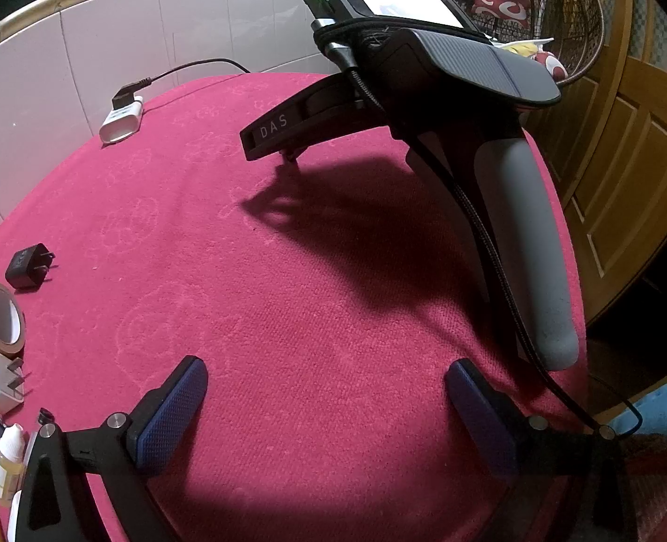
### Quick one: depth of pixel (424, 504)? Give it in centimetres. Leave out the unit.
7.8

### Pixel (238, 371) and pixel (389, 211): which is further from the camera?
pixel (389, 211)

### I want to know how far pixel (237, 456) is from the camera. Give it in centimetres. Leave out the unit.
8.9

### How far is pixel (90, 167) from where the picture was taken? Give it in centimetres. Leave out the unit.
23.0

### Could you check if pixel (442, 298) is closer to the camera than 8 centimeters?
No.

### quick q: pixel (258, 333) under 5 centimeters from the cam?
No.

